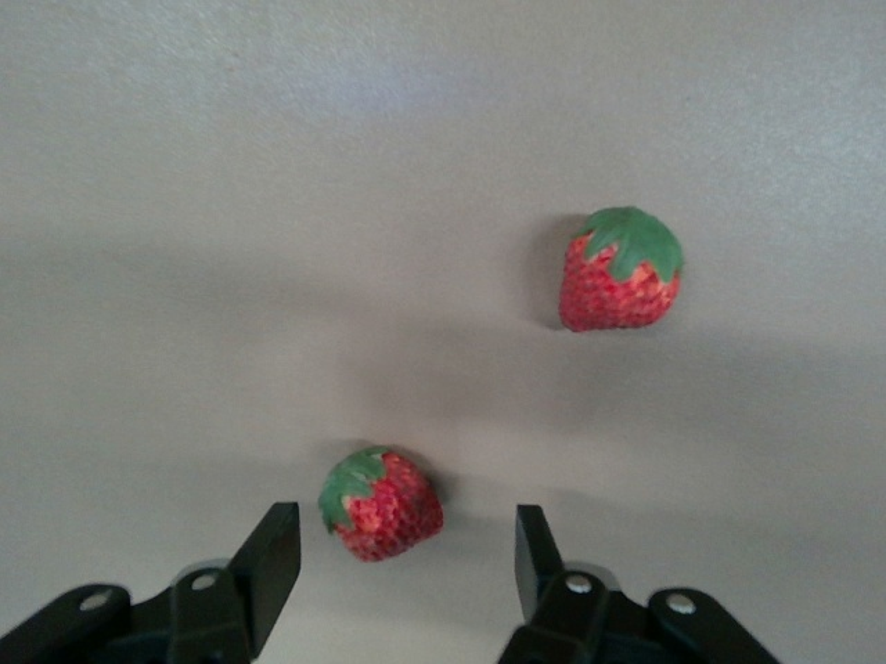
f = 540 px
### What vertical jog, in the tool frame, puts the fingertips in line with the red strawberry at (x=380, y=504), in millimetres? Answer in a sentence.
Move 11 millimeters up.

